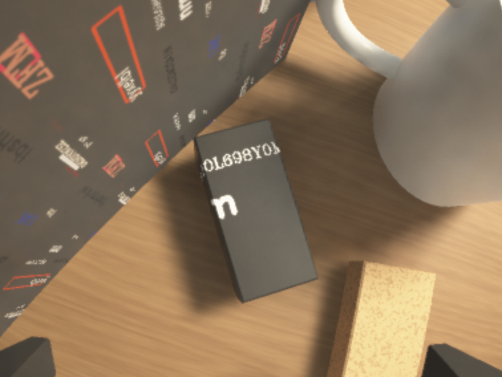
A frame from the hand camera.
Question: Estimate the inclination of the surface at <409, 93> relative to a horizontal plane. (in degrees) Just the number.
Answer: 88

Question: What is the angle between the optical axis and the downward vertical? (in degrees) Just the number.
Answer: 12

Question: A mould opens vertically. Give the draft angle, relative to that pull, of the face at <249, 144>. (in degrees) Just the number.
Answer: 90

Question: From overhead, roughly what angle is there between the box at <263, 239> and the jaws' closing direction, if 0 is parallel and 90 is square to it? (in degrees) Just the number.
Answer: 72

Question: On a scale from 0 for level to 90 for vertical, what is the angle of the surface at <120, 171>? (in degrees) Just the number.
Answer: 90

